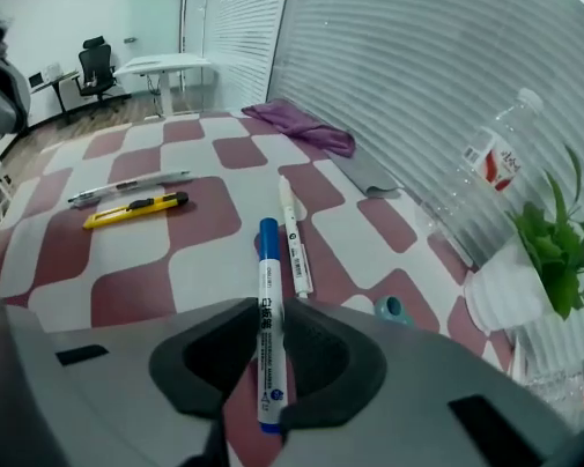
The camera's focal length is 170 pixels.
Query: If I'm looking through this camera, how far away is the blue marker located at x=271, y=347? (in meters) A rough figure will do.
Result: That's 0.11 meters.
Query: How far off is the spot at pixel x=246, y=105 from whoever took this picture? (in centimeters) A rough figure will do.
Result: 66 centimeters from the camera.
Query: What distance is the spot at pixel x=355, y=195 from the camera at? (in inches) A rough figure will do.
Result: It's about 9 inches away.
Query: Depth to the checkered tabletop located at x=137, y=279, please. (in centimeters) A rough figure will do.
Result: 10 centimeters, roughly.
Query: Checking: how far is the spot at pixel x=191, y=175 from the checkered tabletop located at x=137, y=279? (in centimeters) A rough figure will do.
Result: ~12 centimeters
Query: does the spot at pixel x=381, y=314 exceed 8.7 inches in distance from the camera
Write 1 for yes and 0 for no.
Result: 0
